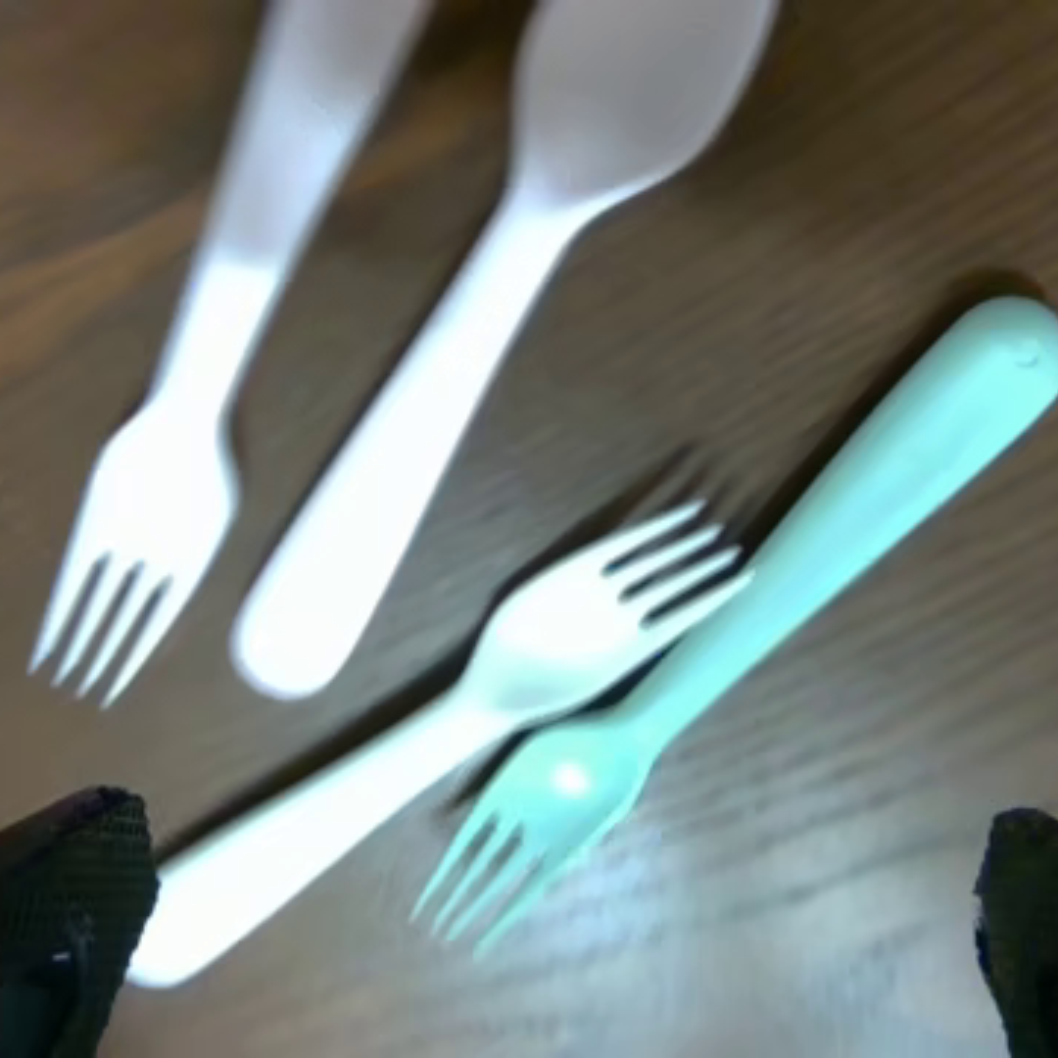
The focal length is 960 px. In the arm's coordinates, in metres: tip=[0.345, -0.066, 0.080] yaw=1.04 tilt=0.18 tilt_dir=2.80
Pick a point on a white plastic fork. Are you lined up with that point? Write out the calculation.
White plastic fork: at (277, 145)
Where the gripper would land: (577, 590)
Error right in the image ≈ -0.052 m
Error up in the image ≈ 0.080 m
Image right, in the arm's axes = (cos(yaw), sin(yaw)) = (cos(1.04), sin(1.04)) = (0.506, 0.862)
Image up, in the arm's axes = (-sin(yaw), cos(yaw)) = (-0.862, 0.506)
Move = error right × image right + error up × image up = -0.052 × (0.506, 0.862) + 0.080 × (-0.862, 0.506) = (-0.095, -0.004) m
Target = tip + move = (0.345, -0.066) + (-0.095, -0.004) = (0.250, -0.070) m
Length of the move = √((-0.095)² + (-0.004)²) = 0.095 m
Lined up (within 0.02 m)? 0.095 ≥ 0.02, so no
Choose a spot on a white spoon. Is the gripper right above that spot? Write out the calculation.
White spoon: at (636, 63)
Where the gripper would land: (577, 590)
Error right in the image ≈ 0.009 m
Error up in the image ≈ 0.093 m
Image right, in the arm's axes = (cos(yaw), sin(yaw)) = (cos(1.04), sin(1.04)) = (0.506, 0.862)
Image up, in the arm's axes = (-sin(yaw), cos(yaw)) = (-0.862, 0.506)
Move = error right × image right + error up × image up = 0.009 × (0.506, 0.862) + 0.093 × (-0.862, 0.506) = (-0.076, 0.055) m
Target = tip + move = (0.345, -0.066) + (-0.076, 0.055) = (0.269, -0.011) m
Length of the move = √((-0.076)² + 0.055²) = 0.094 m
Lined up (within 0.02 m)? 0.094 ≥ 0.02, so no
